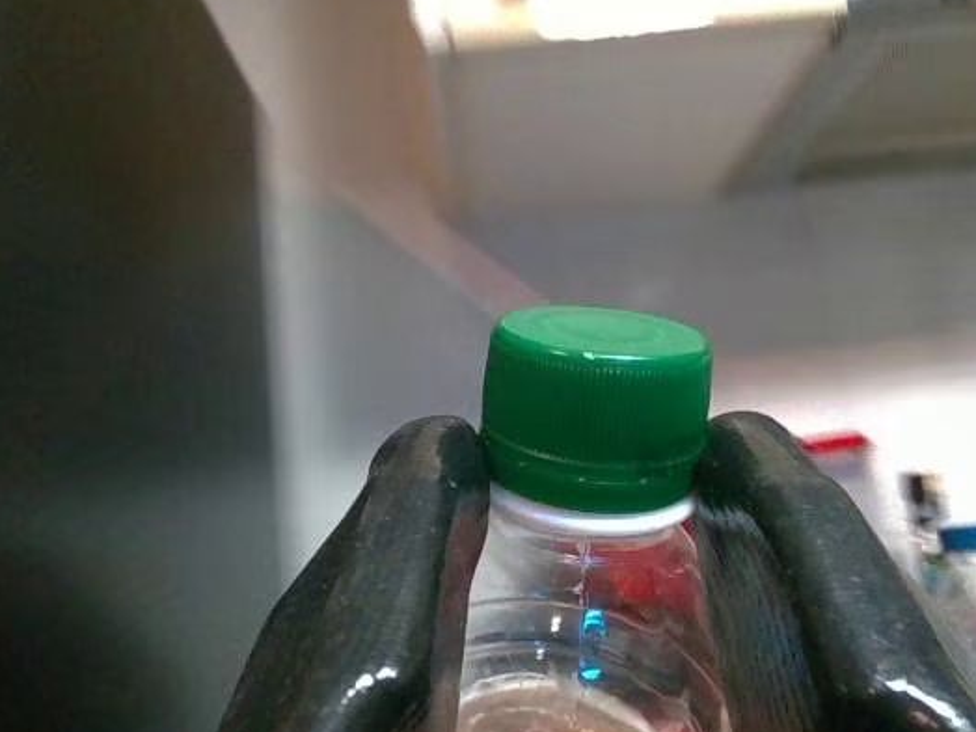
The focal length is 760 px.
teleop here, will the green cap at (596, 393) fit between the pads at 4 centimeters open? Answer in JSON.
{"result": true}
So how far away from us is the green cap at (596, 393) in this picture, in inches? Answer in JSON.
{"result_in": 3}
